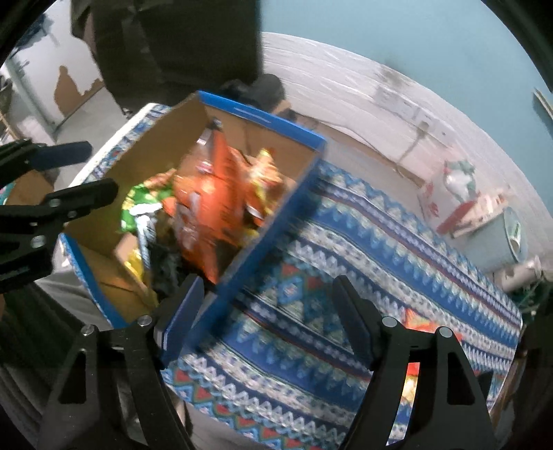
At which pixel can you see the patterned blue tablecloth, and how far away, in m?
(380, 249), 0.279 m

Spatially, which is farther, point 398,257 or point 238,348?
point 398,257

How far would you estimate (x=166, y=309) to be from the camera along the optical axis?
77mm

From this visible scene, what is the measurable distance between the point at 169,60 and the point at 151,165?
0.42m

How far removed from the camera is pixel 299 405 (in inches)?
7.66

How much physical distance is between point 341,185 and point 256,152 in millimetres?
145

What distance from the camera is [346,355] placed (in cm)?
22.7

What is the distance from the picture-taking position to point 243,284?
10.52 inches

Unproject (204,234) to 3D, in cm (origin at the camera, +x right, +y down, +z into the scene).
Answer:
(-5.2, 0.9, 16.9)

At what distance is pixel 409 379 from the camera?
187mm

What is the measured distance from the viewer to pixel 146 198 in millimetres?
265

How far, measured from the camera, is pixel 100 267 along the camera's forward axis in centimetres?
22.2

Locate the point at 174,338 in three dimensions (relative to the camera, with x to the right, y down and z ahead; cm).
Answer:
(-3.7, 4.5, 6.9)

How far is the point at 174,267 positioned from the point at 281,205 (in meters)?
0.13

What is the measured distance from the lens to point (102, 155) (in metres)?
0.38

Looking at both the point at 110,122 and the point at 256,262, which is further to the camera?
the point at 110,122

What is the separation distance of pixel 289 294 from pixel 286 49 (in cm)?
86.2

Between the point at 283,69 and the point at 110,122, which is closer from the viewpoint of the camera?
the point at 283,69
